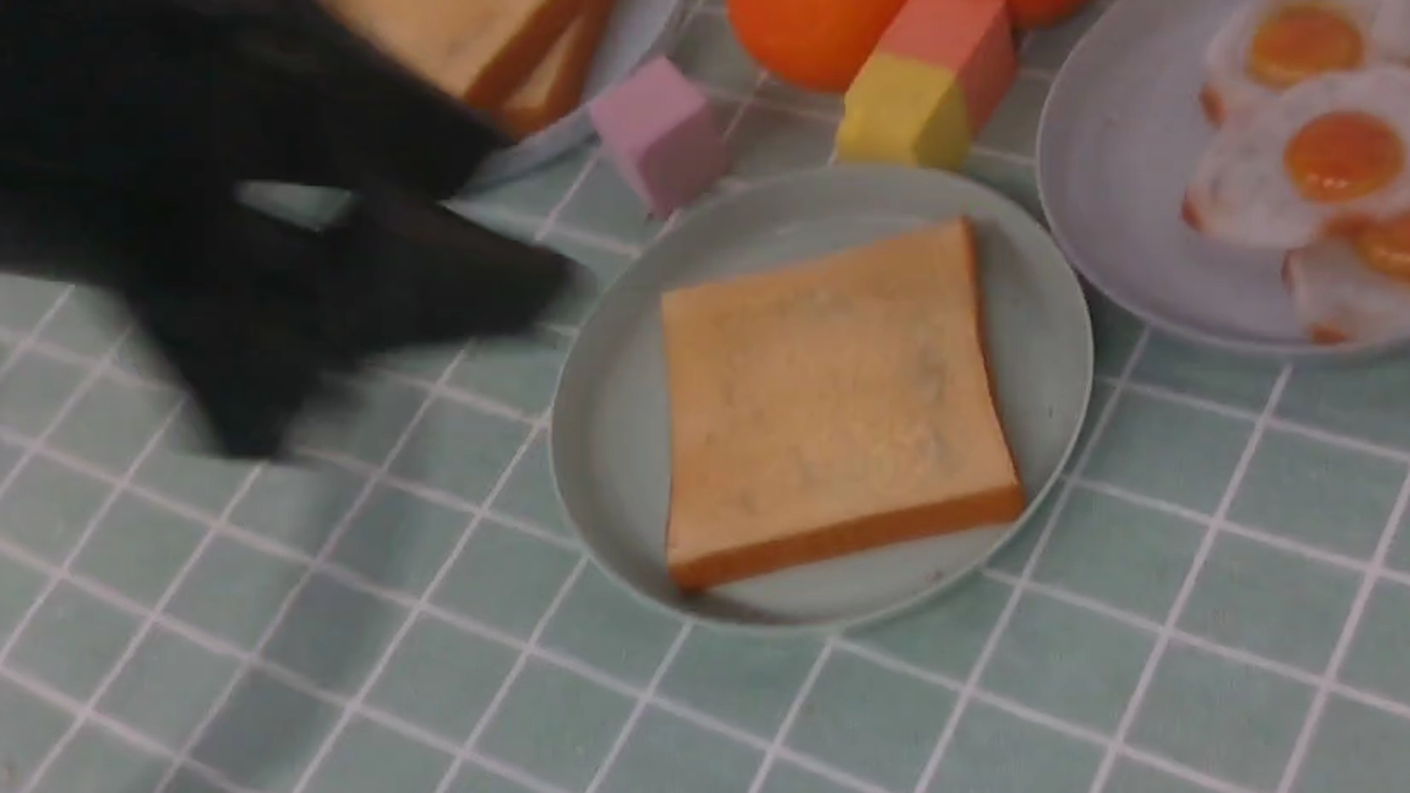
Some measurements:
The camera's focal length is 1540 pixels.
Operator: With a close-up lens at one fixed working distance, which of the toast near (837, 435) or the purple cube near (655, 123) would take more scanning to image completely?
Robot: The toast
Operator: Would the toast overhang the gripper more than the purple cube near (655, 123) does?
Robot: Yes
